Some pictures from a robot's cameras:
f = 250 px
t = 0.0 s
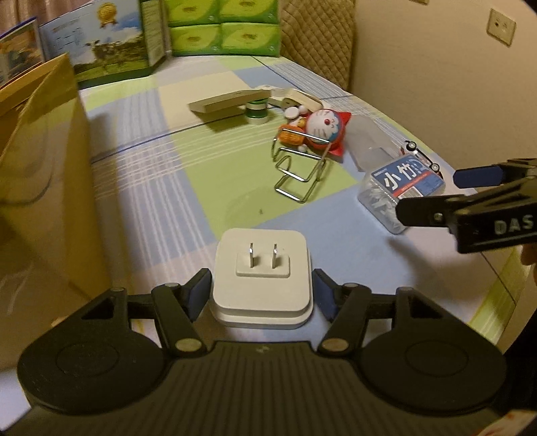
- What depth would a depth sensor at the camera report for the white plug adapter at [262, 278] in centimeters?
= 13.3
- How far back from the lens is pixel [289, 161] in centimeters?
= 25.2
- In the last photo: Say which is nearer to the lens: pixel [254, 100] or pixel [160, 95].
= pixel [254, 100]
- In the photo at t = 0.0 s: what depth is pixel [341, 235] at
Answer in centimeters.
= 19.5
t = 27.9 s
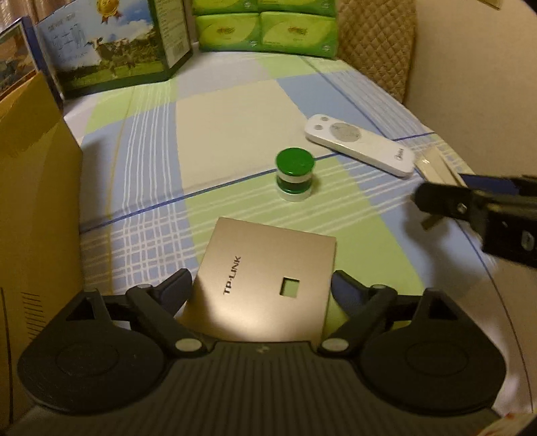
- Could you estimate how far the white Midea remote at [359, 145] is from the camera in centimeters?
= 21.7
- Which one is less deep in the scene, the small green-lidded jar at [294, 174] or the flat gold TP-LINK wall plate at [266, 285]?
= flat gold TP-LINK wall plate
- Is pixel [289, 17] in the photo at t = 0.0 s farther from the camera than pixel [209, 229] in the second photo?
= yes
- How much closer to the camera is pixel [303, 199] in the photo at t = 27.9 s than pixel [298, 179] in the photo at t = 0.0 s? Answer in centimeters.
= 3.4
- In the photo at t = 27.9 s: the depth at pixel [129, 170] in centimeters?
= 23.0
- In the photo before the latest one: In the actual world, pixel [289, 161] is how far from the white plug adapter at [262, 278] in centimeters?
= 15.1
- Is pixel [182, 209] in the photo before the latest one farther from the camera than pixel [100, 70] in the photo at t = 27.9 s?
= no
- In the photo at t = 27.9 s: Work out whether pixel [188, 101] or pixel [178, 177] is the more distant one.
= pixel [188, 101]
